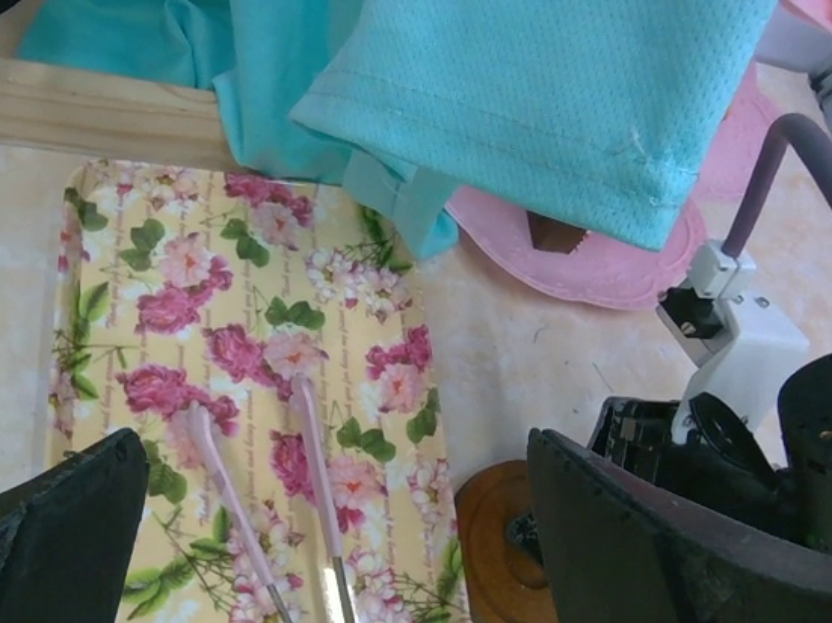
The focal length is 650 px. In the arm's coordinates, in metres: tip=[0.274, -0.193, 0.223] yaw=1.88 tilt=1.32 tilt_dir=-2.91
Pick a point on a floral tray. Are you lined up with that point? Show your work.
Floral tray: at (237, 285)
Spot straight below the gripper: (210, 566)
Gap right in the image ~ 0.002 m
Gap up in the image ~ 0.160 m
Image right, in the arm's axes = (cos(yaw), sin(yaw)) = (cos(1.88), sin(1.88)) = (-0.304, 0.953)
Image up, in the arm's axes = (-sin(yaw), cos(yaw)) = (-0.953, -0.304)
Move = gap right * image right + gap up * image up = 0.002 * (-0.304, 0.953) + 0.160 * (-0.953, -0.304) = (-0.153, -0.047) m
Goal = tip + move = (0.274, -0.193) + (-0.153, -0.047) = (0.121, -0.240) m
Length of the move = sqrt((-0.153)**2 + (-0.047)**2) = 0.160 m
Lined up (within 0.02 m)? 0.160 >= 0.02, so no
